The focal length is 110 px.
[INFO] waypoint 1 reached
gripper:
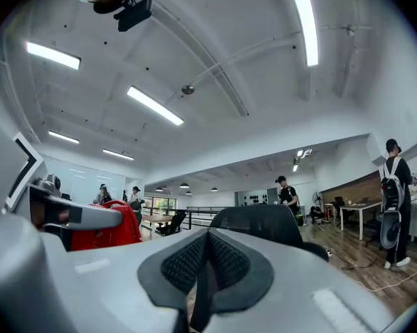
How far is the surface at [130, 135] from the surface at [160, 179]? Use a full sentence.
The straight-line distance between the surface at [130, 135] and the surface at [160, 179] is 216 cm.

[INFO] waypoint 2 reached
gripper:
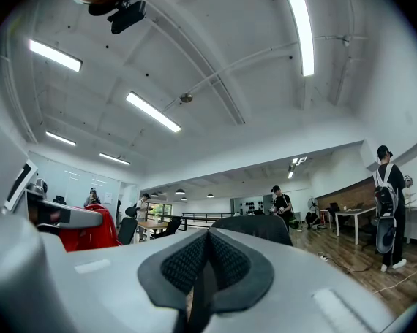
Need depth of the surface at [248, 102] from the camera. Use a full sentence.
From the lens, the surface at [248, 102] is about 244 cm away.

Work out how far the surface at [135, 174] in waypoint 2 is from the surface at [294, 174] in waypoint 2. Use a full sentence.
As the crow flies, the surface at [135, 174] in waypoint 2 to the surface at [294, 174] in waypoint 2 is 804 cm.

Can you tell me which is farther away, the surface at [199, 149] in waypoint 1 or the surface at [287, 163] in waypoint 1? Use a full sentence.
When the surface at [199, 149] in waypoint 1 and the surface at [287, 163] in waypoint 1 are compared by camera distance, the farther is the surface at [287, 163] in waypoint 1.

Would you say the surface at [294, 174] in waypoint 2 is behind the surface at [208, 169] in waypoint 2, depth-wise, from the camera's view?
Yes

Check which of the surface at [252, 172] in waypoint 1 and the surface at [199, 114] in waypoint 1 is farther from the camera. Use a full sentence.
Between the surface at [252, 172] in waypoint 1 and the surface at [199, 114] in waypoint 1, the greater distance from the camera belongs to the surface at [252, 172] in waypoint 1.

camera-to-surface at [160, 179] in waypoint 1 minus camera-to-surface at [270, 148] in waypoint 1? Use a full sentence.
With the surface at [270, 148] in waypoint 1 set to zero depth, the surface at [160, 179] in waypoint 1 sits at 216 cm.

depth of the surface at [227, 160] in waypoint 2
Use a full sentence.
The distance between the lens and the surface at [227, 160] in waypoint 2 is 285 cm.

